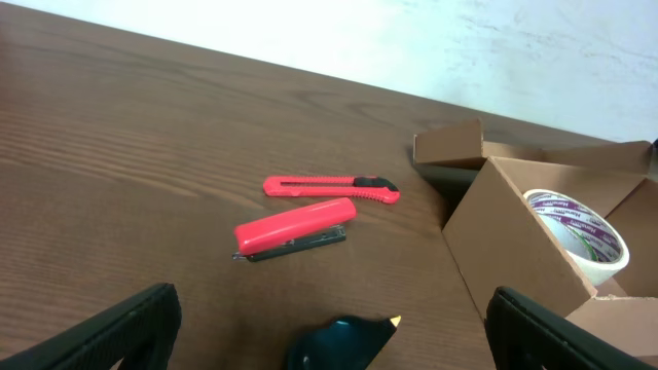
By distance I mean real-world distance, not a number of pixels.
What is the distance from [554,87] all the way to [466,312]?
1.664 ft

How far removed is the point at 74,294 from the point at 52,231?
2.50 inches

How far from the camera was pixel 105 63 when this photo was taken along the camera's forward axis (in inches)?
18.13

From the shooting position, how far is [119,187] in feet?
0.99

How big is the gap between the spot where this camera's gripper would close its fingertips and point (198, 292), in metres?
0.18

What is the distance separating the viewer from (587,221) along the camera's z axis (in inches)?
11.83

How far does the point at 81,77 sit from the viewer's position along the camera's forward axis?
420 mm

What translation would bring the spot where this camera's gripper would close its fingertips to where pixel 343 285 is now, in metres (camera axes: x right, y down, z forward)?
(0.011, 0.049, 0.181)

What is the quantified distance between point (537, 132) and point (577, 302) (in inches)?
19.62

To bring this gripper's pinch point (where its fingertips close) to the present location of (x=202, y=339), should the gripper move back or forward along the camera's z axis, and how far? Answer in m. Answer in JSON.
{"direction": "forward", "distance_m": 0.125}

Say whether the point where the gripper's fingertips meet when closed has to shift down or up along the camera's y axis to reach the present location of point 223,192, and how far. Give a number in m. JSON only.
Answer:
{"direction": "up", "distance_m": 0.027}

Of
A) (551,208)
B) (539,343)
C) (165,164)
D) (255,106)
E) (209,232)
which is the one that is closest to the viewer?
(539,343)

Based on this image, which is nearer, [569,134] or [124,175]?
[124,175]

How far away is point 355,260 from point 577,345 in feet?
0.78

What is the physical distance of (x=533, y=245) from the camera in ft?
0.77

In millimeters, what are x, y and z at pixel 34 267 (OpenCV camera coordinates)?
(-208, 57, 232)

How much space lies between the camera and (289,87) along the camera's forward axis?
0.52 meters

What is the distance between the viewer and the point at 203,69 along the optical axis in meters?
0.51

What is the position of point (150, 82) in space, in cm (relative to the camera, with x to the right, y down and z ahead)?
(-24.5, -13.9, 44.7)

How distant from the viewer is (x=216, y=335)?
0.23 metres

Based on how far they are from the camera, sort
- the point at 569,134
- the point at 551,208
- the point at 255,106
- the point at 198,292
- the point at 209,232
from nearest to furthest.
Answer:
the point at 198,292
the point at 209,232
the point at 551,208
the point at 255,106
the point at 569,134

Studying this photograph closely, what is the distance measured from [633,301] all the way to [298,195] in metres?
0.27

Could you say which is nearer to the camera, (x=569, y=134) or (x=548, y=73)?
(x=548, y=73)

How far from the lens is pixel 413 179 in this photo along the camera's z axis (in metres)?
0.41

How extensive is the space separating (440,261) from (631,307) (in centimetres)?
14.0

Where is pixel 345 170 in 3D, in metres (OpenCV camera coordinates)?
(0.017, -0.019, 0.396)
